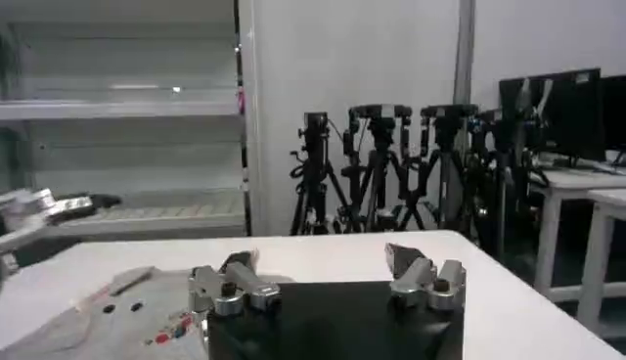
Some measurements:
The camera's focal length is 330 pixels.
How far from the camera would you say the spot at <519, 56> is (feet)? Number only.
5.7

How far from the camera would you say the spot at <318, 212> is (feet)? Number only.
3.7

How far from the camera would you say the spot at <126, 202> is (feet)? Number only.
4.2

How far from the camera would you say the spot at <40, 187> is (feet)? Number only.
4.4

